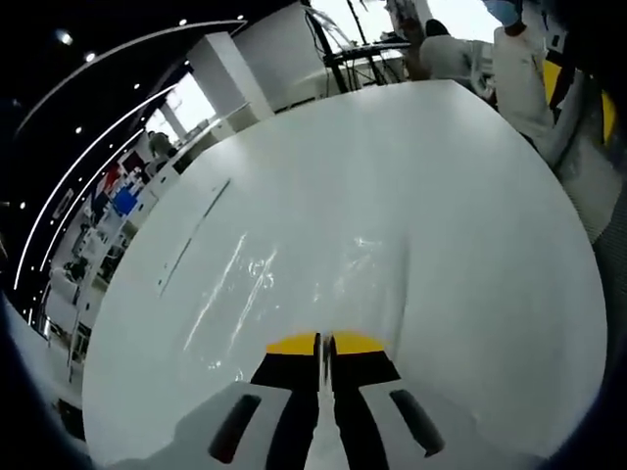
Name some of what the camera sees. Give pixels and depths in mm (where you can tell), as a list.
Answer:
- clear resealable bag [294,284]
- white table [470,225]: 148 mm

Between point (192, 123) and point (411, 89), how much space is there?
5637mm

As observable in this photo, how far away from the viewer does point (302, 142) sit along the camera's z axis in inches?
15.46

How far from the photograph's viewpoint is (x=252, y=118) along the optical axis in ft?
11.362

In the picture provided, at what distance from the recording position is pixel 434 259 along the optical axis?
14.6cm

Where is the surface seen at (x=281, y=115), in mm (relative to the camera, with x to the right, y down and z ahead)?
(-142, -451, 674)

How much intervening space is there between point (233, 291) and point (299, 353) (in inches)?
6.08

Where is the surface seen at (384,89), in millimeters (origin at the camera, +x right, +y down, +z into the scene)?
(192, -434, 483)

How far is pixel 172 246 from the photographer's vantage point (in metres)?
0.348

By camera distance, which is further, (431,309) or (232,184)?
(232,184)

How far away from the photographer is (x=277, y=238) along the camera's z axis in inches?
9.20

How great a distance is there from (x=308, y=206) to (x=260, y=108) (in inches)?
171.99

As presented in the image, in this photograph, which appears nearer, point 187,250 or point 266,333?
point 266,333

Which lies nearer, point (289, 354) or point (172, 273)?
point (289, 354)

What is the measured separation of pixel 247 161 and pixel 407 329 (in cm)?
47.4

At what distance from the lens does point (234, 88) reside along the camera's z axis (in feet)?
9.982

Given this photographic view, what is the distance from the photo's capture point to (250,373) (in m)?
0.141

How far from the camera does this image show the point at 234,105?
10.956 ft
